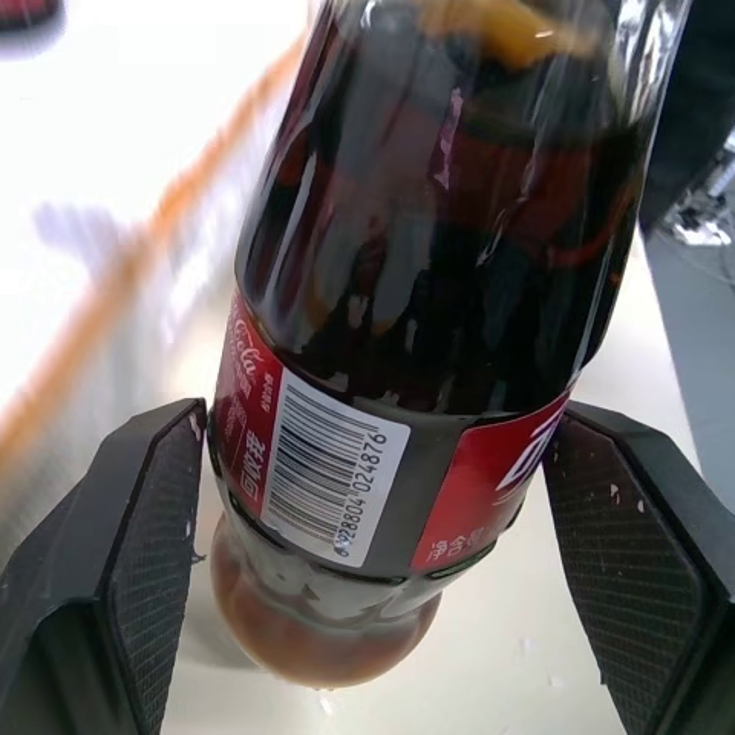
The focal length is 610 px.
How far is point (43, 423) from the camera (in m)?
0.114
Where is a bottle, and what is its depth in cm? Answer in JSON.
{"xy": [438, 230], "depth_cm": 6.4}
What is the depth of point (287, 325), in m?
0.071
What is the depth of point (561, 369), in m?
0.073
